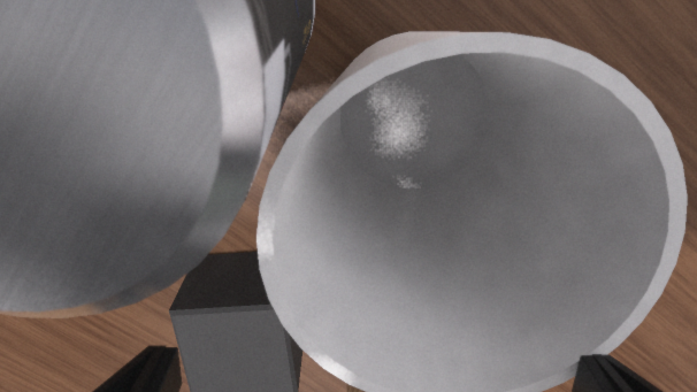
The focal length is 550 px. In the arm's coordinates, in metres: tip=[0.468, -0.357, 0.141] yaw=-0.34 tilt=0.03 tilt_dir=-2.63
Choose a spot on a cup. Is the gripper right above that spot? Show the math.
Cup: at (470, 217)
Going straight down, the gripper lands at: (369, 249)
Offset right in the picture ≈ 0.031 m
Offset up in the picture ≈ 0.002 m
Picture right, in the arm's axes = (cos(yaw), sin(yaw)) = (cos(-0.34), sin(-0.34)) = (0.943, -0.333)
Picture up, in the arm's axes = (-sin(yaw), cos(yaw)) = (0.333, 0.943)
Move = offset right × picture right + offset up × picture up = 0.031 × (0.943, -0.333) + 0.002 × (0.333, 0.943) = (0.030, -0.008) m
Target = tip + move = (0.468, -0.357) + (0.030, -0.008) = (0.498, -0.365) m
Distance to move = √(0.030² + (-0.008)²) = 0.031 m
Lined up (within 0.02 m)? 0.031 ≥ 0.02, so no
